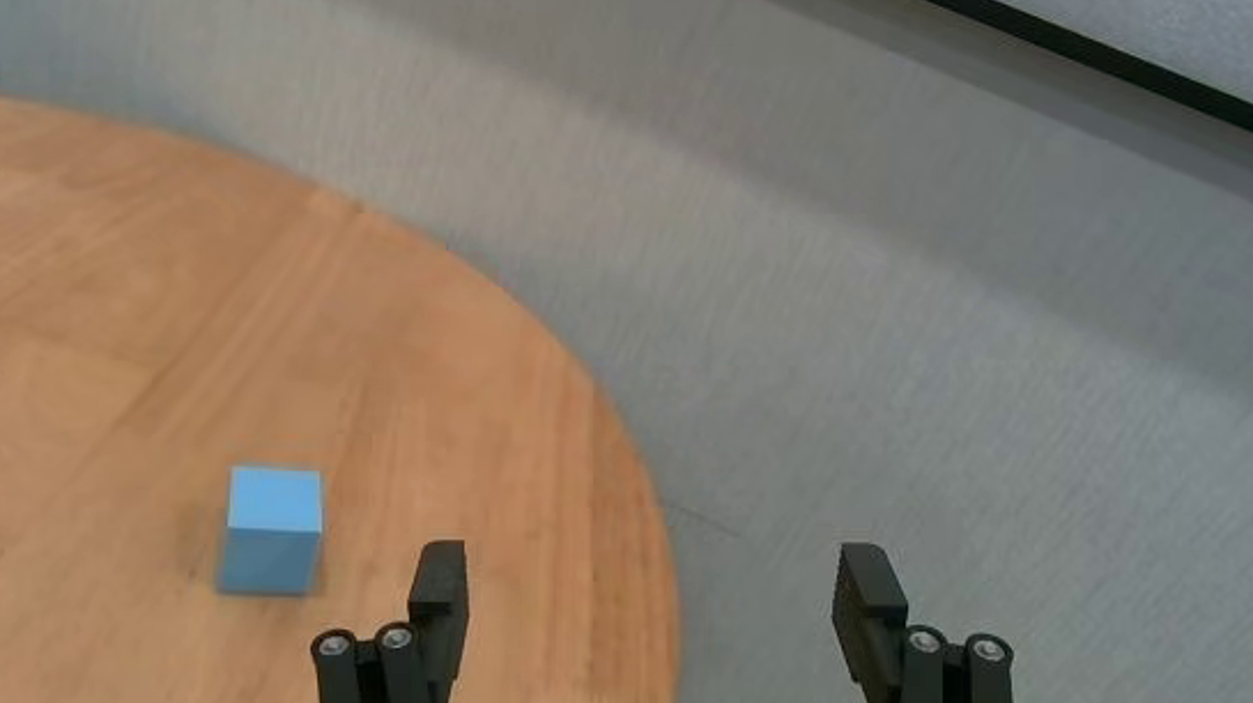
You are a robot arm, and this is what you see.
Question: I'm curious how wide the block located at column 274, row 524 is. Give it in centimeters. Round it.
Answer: 3 centimeters

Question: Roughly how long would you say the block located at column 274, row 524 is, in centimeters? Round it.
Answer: 4 centimeters

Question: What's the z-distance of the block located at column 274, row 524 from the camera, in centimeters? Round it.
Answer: 29 centimeters

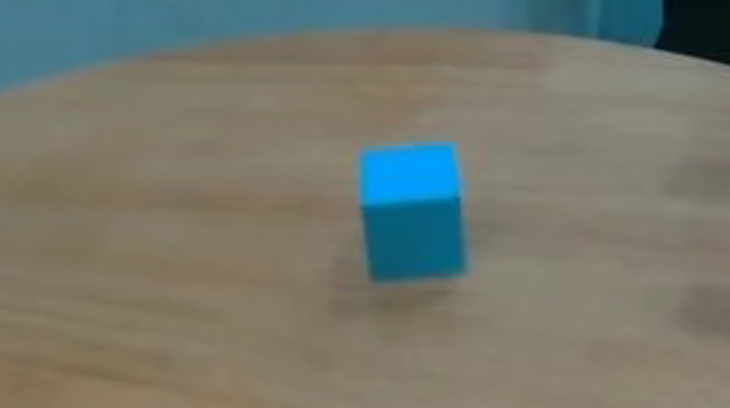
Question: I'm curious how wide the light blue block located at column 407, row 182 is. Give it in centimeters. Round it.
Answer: 3 centimeters

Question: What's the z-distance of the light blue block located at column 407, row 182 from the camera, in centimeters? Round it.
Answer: 28 centimeters

